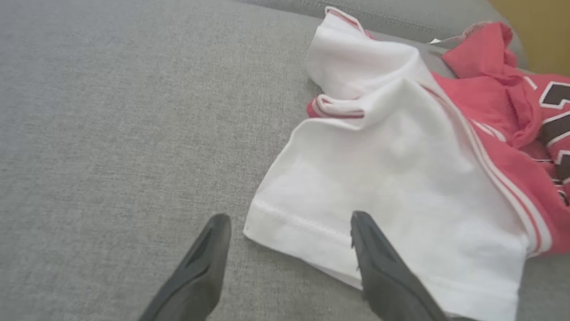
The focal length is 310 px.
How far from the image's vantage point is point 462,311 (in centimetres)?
12.4

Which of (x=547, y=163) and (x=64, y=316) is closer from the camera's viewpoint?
(x=64, y=316)

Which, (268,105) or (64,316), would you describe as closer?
(64,316)

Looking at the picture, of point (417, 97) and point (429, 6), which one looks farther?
point (429, 6)

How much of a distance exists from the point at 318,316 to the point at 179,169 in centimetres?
9.7

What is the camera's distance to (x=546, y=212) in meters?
0.143

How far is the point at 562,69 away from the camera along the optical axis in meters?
0.555

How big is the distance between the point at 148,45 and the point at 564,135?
29.1 centimetres

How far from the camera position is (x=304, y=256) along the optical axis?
5.17 inches

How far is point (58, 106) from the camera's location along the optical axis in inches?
6.79

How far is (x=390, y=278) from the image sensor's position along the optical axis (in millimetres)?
74

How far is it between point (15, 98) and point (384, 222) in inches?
8.28

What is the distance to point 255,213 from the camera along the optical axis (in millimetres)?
135

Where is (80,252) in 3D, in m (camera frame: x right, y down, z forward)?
(-0.084, 0.037, 0.120)

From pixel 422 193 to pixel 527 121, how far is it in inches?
4.70

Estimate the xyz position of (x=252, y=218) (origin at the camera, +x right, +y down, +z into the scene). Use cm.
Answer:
(-1.4, 2.6, 13.5)

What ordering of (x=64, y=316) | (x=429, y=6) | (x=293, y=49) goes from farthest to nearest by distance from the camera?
(x=429, y=6) > (x=293, y=49) > (x=64, y=316)

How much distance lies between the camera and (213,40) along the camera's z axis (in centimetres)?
25.1

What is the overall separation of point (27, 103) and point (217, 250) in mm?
161

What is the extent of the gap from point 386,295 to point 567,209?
0.422 feet

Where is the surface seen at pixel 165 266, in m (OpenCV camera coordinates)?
(-0.050, 0.044, 0.123)

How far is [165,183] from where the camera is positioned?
14.9cm

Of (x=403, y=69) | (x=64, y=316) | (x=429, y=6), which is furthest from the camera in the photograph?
(x=429, y=6)
